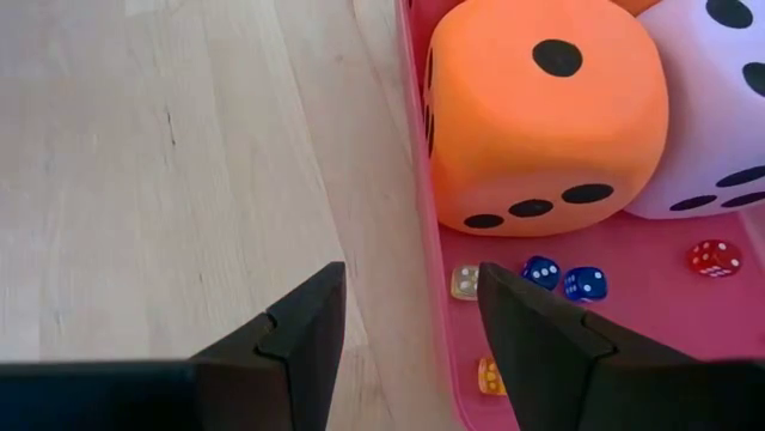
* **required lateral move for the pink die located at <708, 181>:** Right.
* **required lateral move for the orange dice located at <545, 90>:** Right.
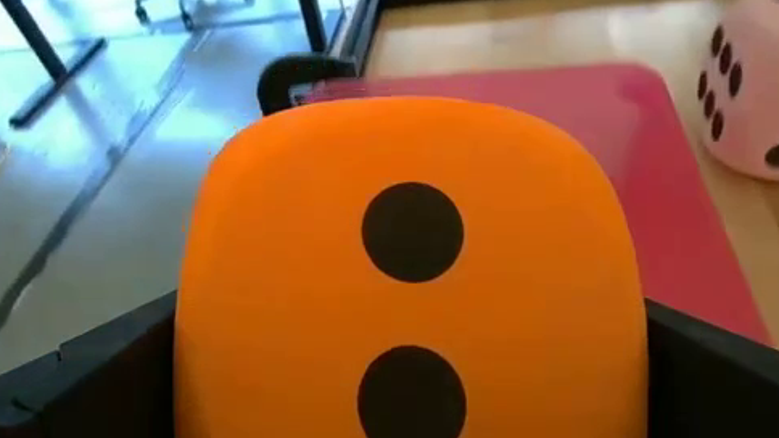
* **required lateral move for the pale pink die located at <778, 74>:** Right.
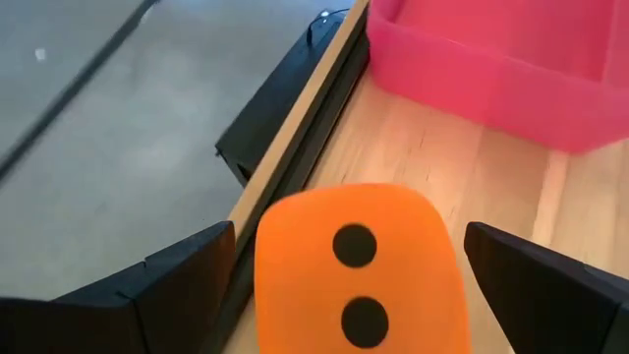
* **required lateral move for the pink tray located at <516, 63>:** Right.
